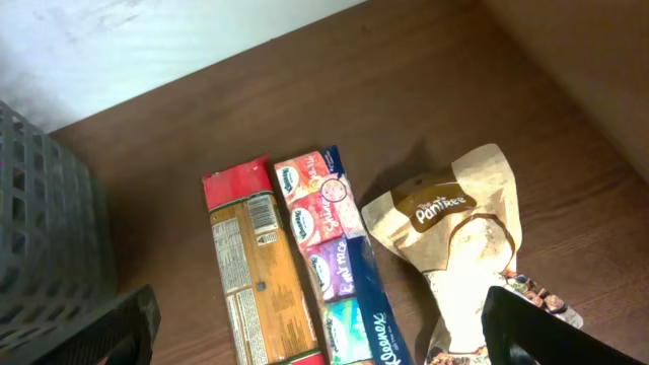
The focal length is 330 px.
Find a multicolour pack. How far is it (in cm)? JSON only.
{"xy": [361, 330], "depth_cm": 28.2}
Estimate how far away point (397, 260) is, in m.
0.363
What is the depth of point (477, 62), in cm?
45.4
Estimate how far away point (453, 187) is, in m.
0.316
